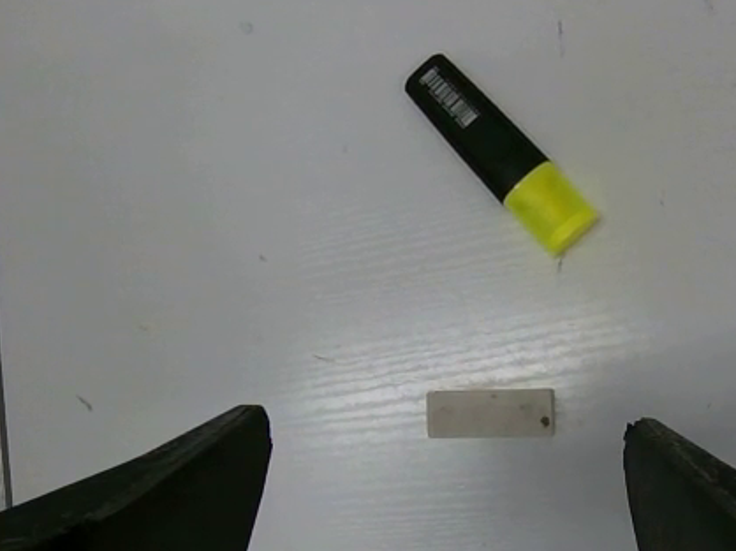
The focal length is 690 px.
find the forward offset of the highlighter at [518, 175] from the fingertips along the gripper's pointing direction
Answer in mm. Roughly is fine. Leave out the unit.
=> 163
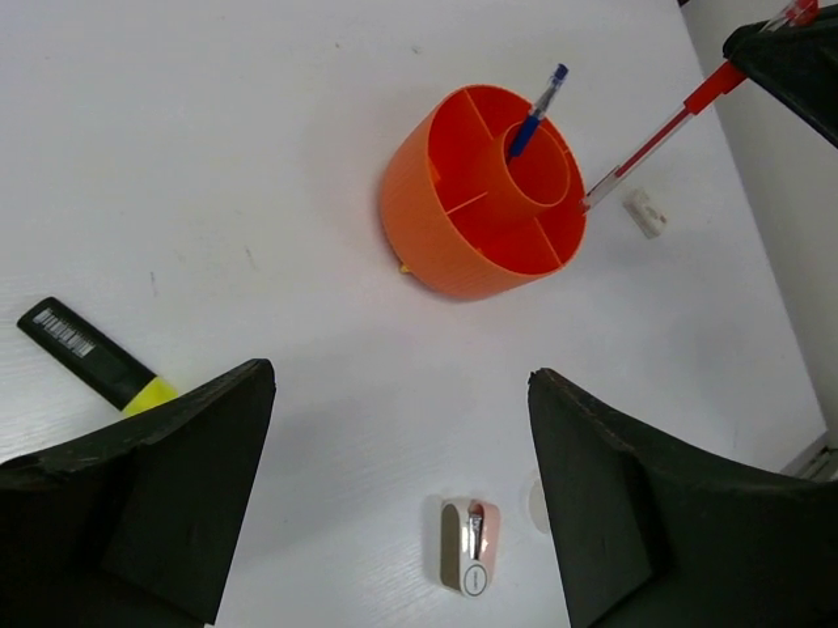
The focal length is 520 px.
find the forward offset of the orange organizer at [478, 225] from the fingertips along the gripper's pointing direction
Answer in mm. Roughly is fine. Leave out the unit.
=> 212
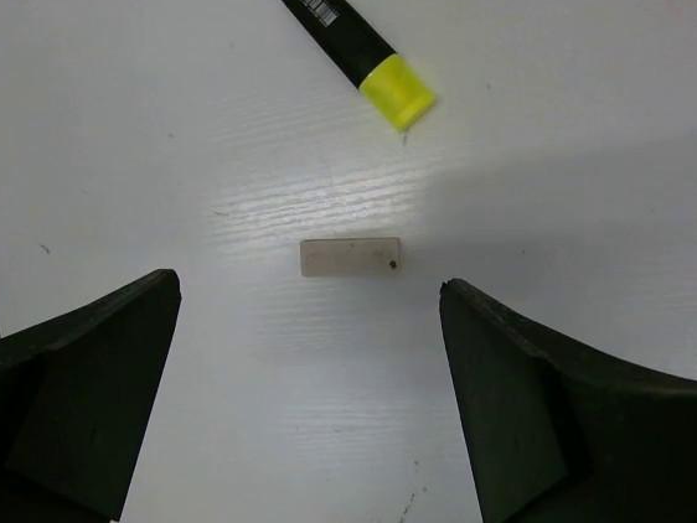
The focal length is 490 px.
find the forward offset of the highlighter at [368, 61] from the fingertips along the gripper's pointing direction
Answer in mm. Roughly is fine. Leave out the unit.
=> 148
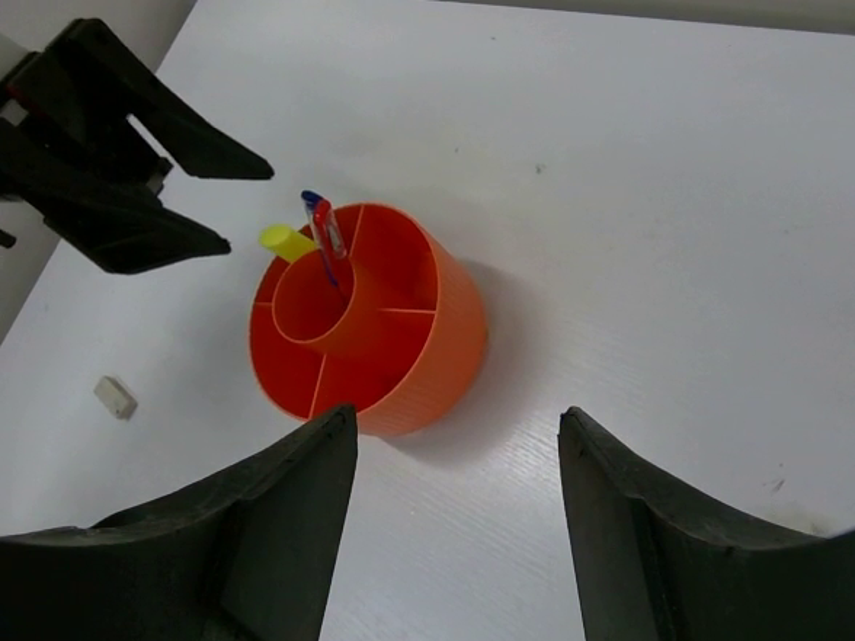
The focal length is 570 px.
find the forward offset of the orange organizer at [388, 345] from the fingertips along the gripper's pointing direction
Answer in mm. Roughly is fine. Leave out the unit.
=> 155
